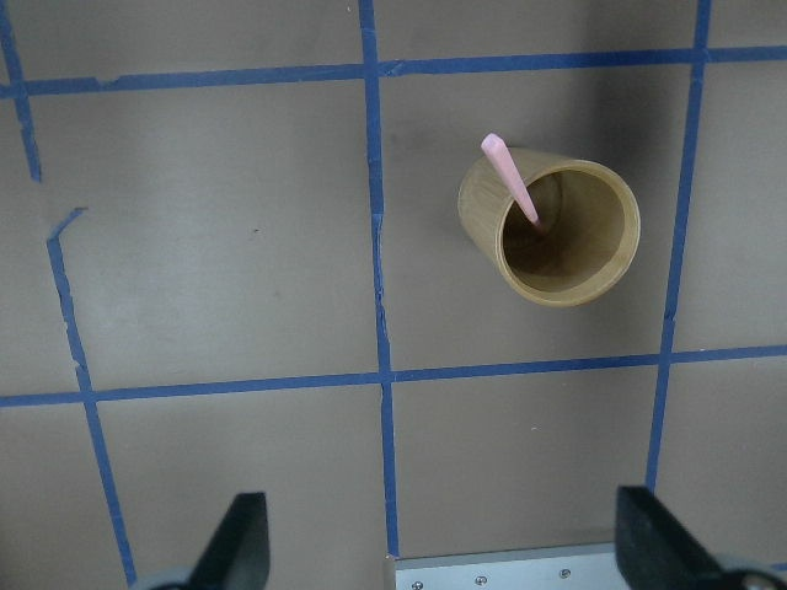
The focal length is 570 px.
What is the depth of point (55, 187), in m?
0.414
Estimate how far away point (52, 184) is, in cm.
41.4
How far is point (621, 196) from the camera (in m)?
0.311
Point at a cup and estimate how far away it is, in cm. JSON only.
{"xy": [563, 264], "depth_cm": 37.0}
